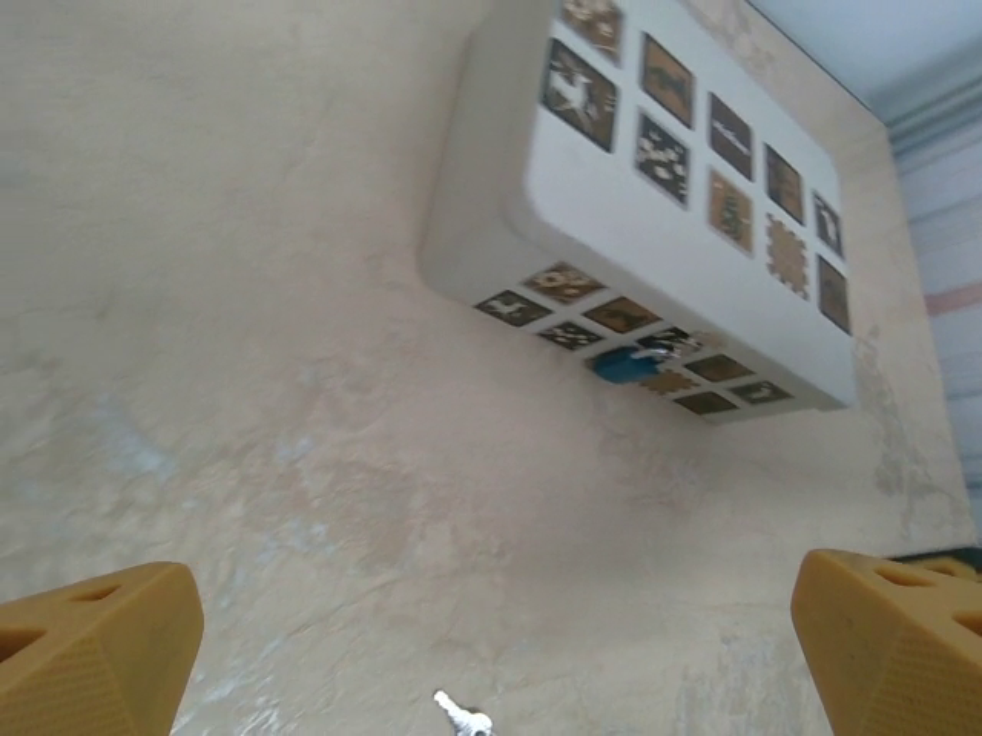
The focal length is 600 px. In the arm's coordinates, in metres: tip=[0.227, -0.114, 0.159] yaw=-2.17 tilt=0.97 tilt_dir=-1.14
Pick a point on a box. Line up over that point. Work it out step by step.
Box: pixel (675, 215)
Going straight down, the gripper lands at: (235, 571)
Gap right in the image ≈ 0.144 m
Gap up in the image ≈ 0.151 m
Image right, in the arm's axes = (cos(yaw), sin(yaw)) = (cos(-2.17), sin(-2.17)) = (-0.564, -0.826)
Image up, in the arm's axes = (-sin(yaw), cos(yaw)) = (0.826, -0.564)
Move = gap right * image right + gap up * image up = 0.144 * (-0.564, -0.826) + 0.151 * (0.826, -0.564) = (0.044, -0.204) m
Target = tip + move = (0.227, -0.114) + (0.044, -0.204) = (0.271, -0.318) m
Length of the move = sqrt(0.044^2 + (-0.204)^2) = 0.209 m
Lined up before moving (within 0.02 m)? 0.209 >= 0.02, so no
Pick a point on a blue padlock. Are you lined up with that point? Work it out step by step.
Blue padlock: pixel (622, 365)
Going straight down, the gripper lands at: (235, 571)
Gap right in the image ≈ 0.172 m
Gap up in the image ≈ 0.101 m
Image right, in the arm's axes = (cos(yaw), sin(yaw)) = (cos(-2.17), sin(-2.17)) = (-0.564, -0.826)
Image up, in the arm's axes = (-sin(yaw), cos(yaw)) = (0.826, -0.564)
Move = gap right * image right + gap up * image up = 0.172 * (-0.564, -0.826) + 0.101 * (0.826, -0.564) = (-0.014, -0.199) m
Target = tip + move = (0.227, -0.114) + (-0.014, -0.199) = (0.213, -0.313) m
Length of the move = sqrt((-0.014)^2 + (-0.199)^2) = 0.199 m
Lined up (within 0.02 m)? 0.199 >= 0.02, so no
